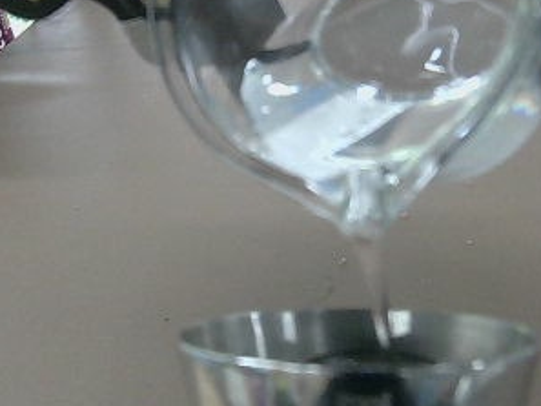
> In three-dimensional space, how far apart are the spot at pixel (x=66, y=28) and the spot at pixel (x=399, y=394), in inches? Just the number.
40.0
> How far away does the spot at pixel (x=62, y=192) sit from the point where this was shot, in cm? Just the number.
66.4
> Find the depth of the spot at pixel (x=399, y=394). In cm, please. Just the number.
9.2
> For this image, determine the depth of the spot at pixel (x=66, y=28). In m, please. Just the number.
1.044
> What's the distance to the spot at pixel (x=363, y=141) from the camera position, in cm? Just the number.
12.1
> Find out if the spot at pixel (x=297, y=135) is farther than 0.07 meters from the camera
yes
